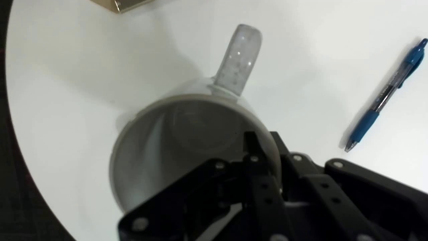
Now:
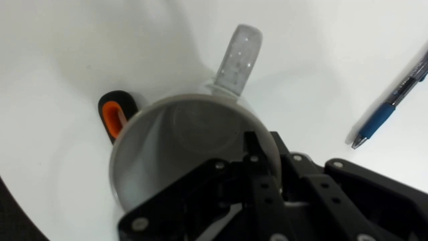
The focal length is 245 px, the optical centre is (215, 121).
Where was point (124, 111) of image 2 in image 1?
hidden
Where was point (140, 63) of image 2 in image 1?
[153, 93]
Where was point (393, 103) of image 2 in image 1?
[376, 110]
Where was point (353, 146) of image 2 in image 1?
[346, 150]
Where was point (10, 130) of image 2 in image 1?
[48, 158]
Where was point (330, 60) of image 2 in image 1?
[316, 76]
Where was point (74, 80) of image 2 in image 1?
[98, 113]
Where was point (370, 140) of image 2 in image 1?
[360, 144]
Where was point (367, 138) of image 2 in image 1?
[357, 142]
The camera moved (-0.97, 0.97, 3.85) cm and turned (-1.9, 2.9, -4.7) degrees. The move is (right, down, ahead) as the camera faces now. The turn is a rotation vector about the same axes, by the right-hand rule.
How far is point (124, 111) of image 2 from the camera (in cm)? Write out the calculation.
Same point in image 1: hidden, so can't triangulate
Depth by eye ~ 23.9 cm
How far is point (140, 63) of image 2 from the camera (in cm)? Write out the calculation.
Same point in image 1: (153, 93)
Lens distortion: small
With the camera's turn undone = (153, 93) rotated by (1.9, -2.9, 4.7) degrees = (142, 79)
Disparity in y = 79 - 63 = 16 px
Pixels from centre = 79 - 121 = -42 px
Depth = (focal length * move down - pixels from centre * move ahead) / disparity = (245 * 0.97 - (-42) * 3.85) / 16 = (237.65 - (-161.7)) / 16 = 399.35 / 16 = 25.0 cm
